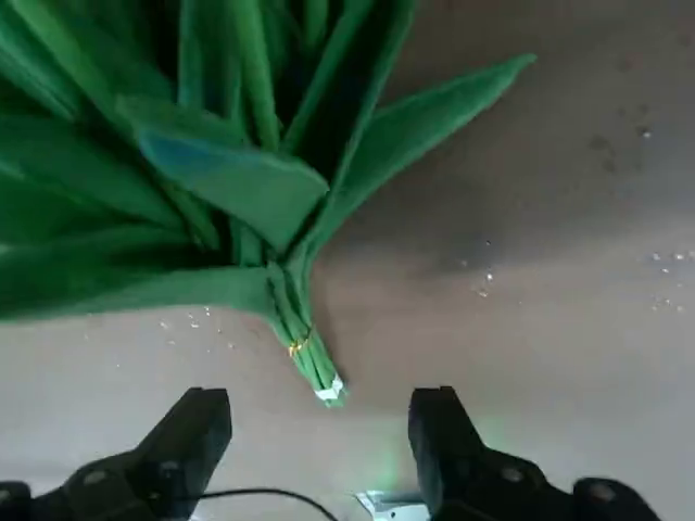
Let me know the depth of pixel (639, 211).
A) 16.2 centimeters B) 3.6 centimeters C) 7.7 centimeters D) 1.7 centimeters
A
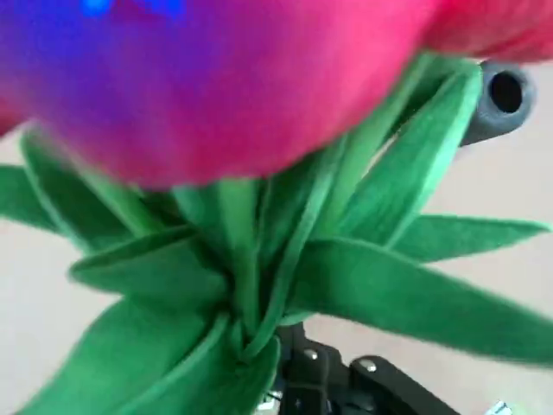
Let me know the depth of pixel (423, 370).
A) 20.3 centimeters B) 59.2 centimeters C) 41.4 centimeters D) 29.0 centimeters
B
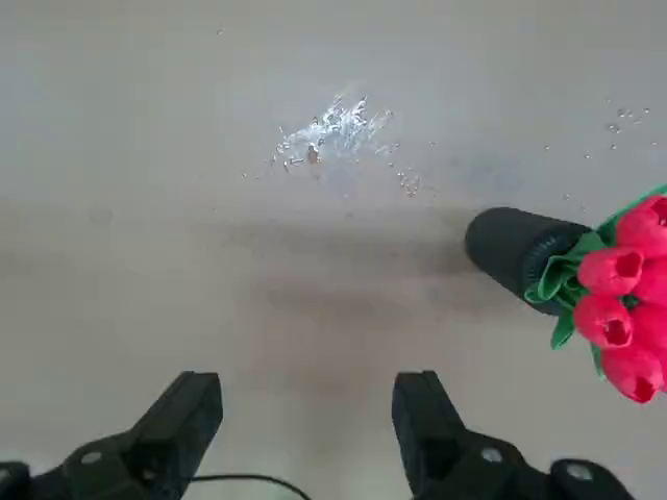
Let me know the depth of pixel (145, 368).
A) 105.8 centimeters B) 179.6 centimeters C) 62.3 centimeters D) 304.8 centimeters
C
